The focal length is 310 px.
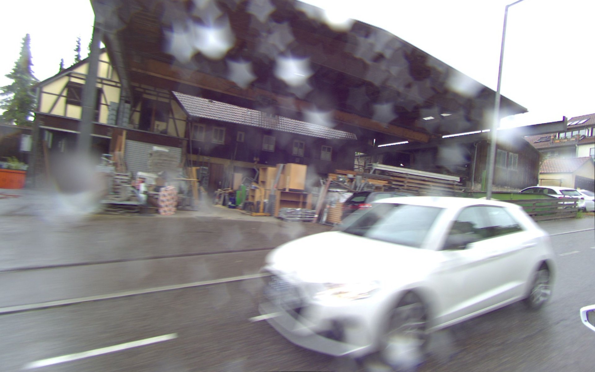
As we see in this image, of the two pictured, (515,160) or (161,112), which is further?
(515,160)

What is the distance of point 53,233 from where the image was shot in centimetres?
639

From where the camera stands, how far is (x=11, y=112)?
26557 millimetres

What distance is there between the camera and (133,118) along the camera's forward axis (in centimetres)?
1999

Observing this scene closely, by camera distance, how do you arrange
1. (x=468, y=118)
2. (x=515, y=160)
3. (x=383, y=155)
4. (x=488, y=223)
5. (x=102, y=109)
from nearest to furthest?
(x=488, y=223)
(x=102, y=109)
(x=468, y=118)
(x=515, y=160)
(x=383, y=155)

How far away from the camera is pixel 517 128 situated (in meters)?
17.6

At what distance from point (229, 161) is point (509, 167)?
2147 cm

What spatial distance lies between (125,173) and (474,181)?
21.3 metres

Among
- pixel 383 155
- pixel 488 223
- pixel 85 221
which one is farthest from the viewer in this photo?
pixel 383 155

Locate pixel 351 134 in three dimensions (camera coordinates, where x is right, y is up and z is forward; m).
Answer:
(4.72, 4.70, 27.87)

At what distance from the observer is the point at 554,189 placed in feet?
57.9

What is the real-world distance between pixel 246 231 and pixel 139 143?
15120 millimetres

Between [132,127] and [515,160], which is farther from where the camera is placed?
[515,160]

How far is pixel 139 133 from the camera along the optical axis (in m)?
19.6

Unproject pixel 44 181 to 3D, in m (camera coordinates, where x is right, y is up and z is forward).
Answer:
(-15.19, 0.38, 18.15)

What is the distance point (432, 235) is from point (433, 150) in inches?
1204

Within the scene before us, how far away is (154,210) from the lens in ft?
35.3

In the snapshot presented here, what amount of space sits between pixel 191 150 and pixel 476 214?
907 inches

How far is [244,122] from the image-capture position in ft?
80.8

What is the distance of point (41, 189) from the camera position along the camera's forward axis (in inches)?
596

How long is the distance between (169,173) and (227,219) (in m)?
5.56

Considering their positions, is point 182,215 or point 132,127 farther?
point 132,127

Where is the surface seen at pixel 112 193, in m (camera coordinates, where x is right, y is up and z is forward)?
(-6.20, -0.18, 10.12)
